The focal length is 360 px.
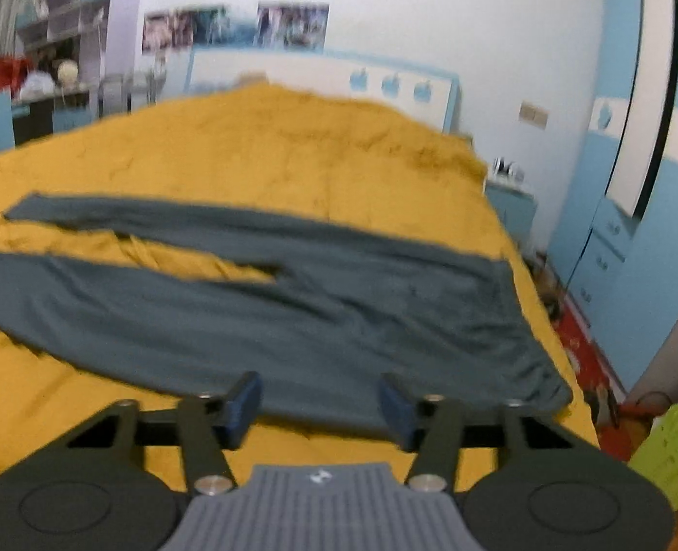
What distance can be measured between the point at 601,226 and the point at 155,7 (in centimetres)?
295.5

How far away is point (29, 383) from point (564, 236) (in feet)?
7.47

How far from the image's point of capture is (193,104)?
137.2 centimetres

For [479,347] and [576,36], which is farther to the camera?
[576,36]

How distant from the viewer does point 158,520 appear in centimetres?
4.5

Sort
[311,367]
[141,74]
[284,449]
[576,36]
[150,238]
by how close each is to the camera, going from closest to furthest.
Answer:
[284,449] → [311,367] → [150,238] → [576,36] → [141,74]

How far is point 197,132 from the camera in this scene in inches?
47.94

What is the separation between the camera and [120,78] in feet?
5.46

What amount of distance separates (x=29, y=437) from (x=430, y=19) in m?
2.19

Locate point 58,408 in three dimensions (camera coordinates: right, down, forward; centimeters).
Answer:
(-21.1, 9.8, 20.1)

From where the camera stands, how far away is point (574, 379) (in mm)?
416

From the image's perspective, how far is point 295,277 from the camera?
17.22 inches

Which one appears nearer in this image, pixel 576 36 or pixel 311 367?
pixel 311 367

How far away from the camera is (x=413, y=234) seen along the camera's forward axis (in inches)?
26.37

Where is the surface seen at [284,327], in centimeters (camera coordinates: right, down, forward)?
(-5.3, 5.0, 34.9)

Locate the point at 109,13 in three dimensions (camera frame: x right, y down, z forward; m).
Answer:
(-1.430, -1.711, 1.535)

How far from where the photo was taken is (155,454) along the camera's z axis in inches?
7.07

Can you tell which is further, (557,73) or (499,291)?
(557,73)

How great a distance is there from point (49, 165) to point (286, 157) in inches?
28.20

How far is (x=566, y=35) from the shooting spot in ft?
4.68

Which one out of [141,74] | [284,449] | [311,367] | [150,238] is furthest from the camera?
[141,74]

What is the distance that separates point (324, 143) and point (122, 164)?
717mm

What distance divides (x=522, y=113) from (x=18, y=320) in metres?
2.22
